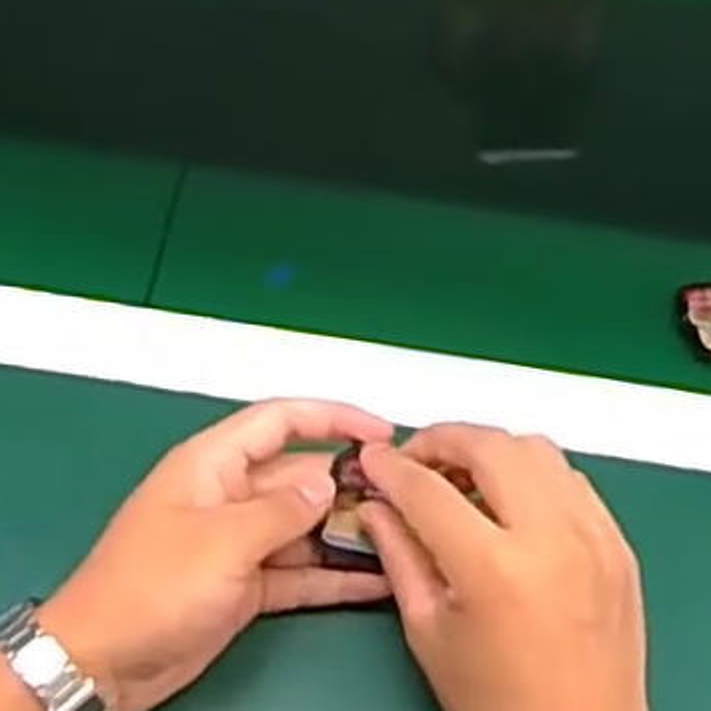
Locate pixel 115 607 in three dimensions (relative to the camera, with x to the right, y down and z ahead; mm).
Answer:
(-80, 84, 418)

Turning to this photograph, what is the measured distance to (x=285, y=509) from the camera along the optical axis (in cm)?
44.6

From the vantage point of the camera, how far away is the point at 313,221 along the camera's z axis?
2.125ft

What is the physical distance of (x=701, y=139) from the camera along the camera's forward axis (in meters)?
1.082

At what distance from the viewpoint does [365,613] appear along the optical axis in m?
0.493

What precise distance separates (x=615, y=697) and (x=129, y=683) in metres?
0.164

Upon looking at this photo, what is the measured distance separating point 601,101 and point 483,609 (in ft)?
2.674

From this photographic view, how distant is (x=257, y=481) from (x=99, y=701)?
3.87 inches

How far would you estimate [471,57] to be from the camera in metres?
1.252

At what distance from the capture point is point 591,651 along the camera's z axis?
0.407 m

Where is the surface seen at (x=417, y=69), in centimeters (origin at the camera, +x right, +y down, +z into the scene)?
(6.5, -30.2, 131.4)

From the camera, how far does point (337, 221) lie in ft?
2.133

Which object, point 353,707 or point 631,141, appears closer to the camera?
point 353,707

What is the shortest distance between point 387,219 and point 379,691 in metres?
0.270

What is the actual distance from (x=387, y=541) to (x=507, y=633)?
67 mm

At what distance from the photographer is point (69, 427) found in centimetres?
53.1

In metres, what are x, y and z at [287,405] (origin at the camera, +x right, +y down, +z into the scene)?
(-0.026, 0.019, 0.469)

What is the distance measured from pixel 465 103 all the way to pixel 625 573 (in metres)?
0.900

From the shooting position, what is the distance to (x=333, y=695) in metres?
0.476
